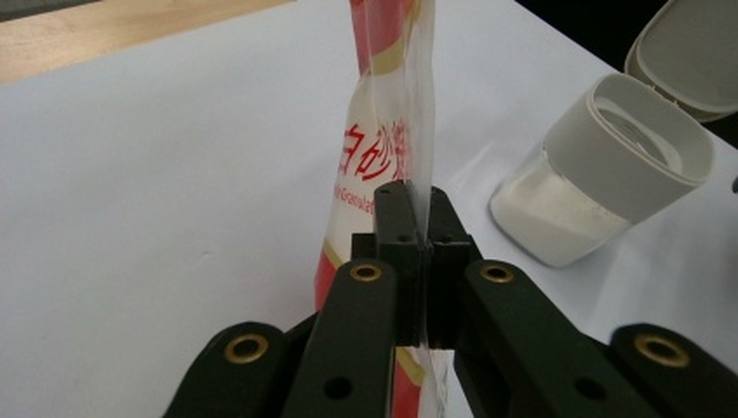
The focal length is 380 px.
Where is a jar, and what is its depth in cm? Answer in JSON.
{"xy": [601, 175], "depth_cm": 19.9}
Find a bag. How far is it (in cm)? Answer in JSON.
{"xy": [383, 131], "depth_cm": 14.2}
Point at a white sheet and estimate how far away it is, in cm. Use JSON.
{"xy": [174, 190], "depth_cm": 21.5}
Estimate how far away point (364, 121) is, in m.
0.151
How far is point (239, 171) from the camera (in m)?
0.235
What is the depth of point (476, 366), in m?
0.076
